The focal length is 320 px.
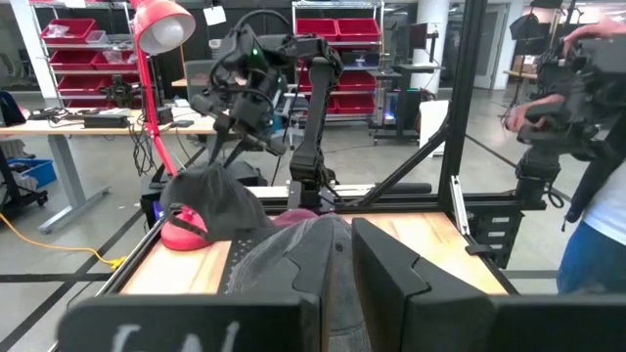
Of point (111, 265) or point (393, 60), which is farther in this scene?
point (393, 60)

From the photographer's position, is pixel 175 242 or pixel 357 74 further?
pixel 357 74

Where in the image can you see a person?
[603,213]

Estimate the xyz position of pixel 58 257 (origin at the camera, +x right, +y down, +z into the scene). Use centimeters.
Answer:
(-175.3, 53.6, 213.2)

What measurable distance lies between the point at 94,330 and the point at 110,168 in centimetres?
416.6

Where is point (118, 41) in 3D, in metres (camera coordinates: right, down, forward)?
(-2.223, -1.553, 3.540)

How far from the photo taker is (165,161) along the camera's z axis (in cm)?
77.0

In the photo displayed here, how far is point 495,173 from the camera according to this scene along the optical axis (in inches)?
126.19

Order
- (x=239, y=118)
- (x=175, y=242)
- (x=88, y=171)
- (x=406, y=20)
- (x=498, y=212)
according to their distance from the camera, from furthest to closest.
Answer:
(x=406, y=20), (x=88, y=171), (x=498, y=212), (x=175, y=242), (x=239, y=118)

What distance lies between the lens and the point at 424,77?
3.909m

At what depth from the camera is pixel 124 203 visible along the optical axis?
2776 mm

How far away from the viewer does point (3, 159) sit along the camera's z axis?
2.393m

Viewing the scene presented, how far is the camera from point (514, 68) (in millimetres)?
4601

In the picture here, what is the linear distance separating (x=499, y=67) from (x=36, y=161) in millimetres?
5934

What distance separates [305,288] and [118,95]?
278.5 centimetres

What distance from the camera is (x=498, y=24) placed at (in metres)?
4.701

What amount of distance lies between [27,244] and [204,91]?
103.64 inches

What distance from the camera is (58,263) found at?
81.44 inches
